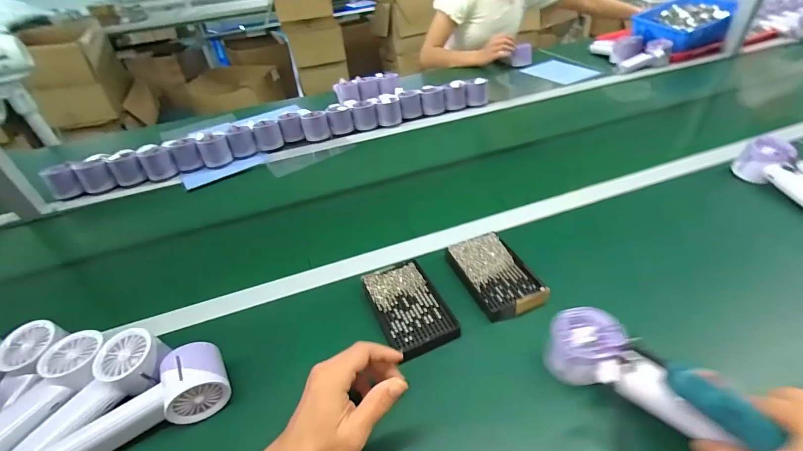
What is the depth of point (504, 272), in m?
0.522
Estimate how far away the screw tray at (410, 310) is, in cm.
50.4
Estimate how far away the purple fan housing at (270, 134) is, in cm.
92.6
